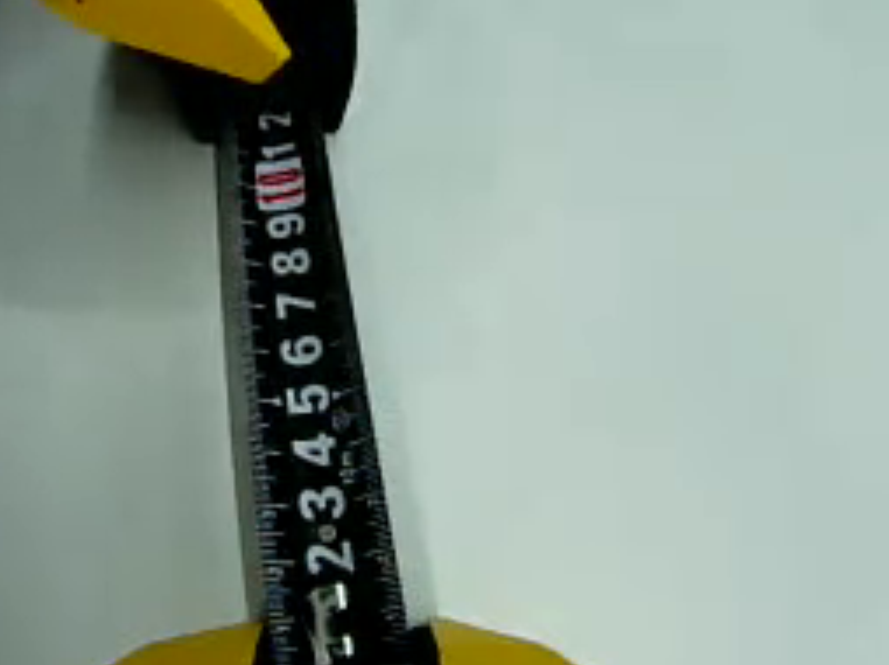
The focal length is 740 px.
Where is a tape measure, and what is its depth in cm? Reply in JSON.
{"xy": [313, 488], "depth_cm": 11.7}
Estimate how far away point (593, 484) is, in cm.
13.8
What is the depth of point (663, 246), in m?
0.164
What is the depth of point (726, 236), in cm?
16.5
